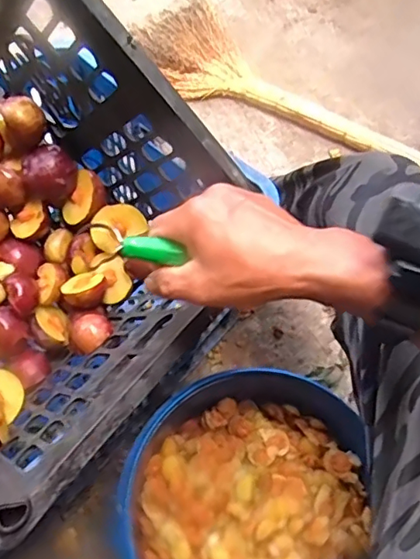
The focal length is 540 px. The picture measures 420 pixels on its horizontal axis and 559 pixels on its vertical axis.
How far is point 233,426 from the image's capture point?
24.33 inches

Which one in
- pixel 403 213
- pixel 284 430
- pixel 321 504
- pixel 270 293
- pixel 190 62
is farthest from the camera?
pixel 190 62

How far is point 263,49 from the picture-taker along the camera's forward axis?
3.852 ft

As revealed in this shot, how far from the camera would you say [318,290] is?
33.1 centimetres

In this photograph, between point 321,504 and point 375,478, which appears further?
point 321,504

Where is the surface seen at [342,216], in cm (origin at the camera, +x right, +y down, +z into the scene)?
(11.5, -5.5, 47.0)

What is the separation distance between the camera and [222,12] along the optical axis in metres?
1.19

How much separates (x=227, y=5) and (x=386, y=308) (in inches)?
42.75

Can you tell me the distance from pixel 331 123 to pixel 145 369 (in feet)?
2.60

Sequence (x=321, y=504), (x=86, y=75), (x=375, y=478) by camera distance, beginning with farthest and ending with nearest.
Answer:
(x=321, y=504) → (x=86, y=75) → (x=375, y=478)

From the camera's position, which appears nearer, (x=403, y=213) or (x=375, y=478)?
(x=403, y=213)

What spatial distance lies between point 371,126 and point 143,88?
0.76 metres

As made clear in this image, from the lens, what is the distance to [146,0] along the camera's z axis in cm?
117.4

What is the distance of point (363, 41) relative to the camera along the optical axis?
124.2 centimetres

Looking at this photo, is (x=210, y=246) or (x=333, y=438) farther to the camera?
(x=333, y=438)

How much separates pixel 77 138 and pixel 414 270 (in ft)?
1.30

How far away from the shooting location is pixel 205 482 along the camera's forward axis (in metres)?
0.59

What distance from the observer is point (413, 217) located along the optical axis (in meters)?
0.29

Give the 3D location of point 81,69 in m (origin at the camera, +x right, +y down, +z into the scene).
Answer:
(-0.116, -0.190, 0.483)

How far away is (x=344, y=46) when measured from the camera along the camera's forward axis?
3.963 feet

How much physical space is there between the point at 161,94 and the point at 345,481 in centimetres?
42.9

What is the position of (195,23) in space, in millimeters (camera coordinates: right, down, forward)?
(-29, -517, 1080)

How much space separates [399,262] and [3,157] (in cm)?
46.3
